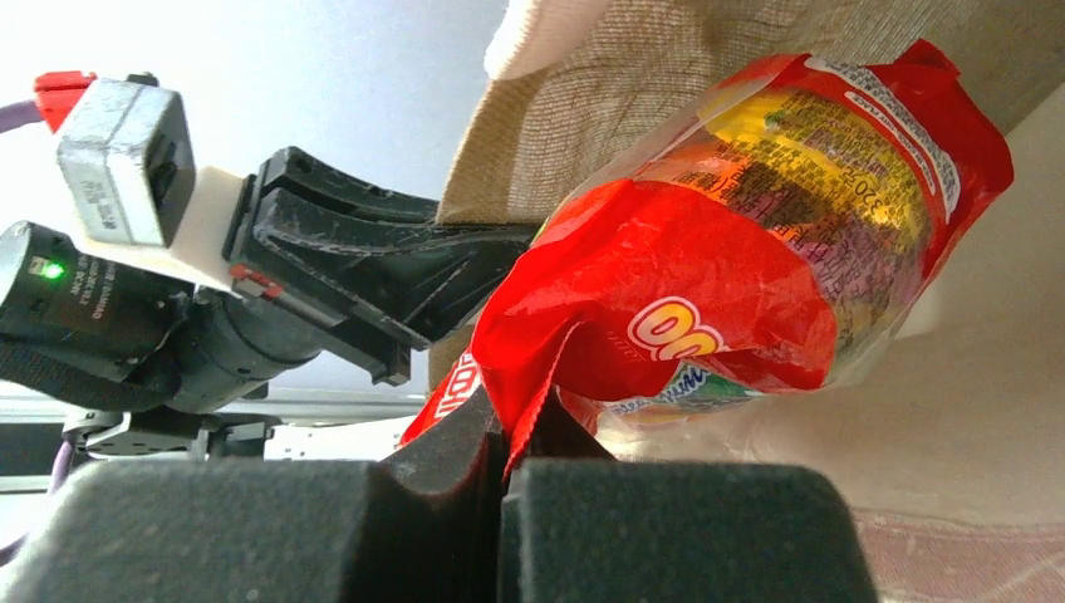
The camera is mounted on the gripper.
Tell me if the red snack packet near (x=737, y=258) is wider than 10 centimeters.
A) Yes
B) No
B
Tell me how far into the scene the red snack packet near (x=737, y=258) sits, measured from the camera.
A) 6 centimeters
B) 10 centimeters
B
